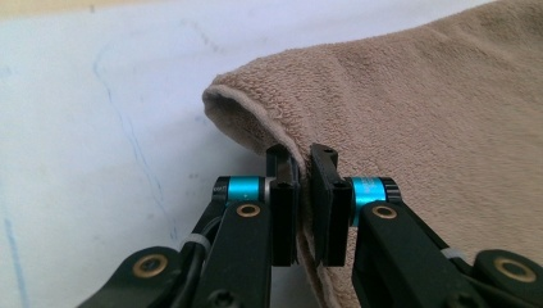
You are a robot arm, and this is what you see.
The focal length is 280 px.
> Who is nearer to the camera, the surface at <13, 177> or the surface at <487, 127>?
the surface at <13, 177>
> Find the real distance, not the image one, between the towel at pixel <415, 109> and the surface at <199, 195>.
14.1 centimeters
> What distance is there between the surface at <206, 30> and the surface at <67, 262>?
16.2 centimeters
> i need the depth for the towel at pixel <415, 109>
17.5 centimeters
